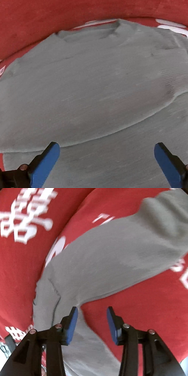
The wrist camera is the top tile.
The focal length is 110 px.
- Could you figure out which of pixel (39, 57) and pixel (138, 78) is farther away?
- Pixel (39, 57)
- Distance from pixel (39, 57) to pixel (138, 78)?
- 0.226 meters
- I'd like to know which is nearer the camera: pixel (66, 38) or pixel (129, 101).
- Pixel (129, 101)
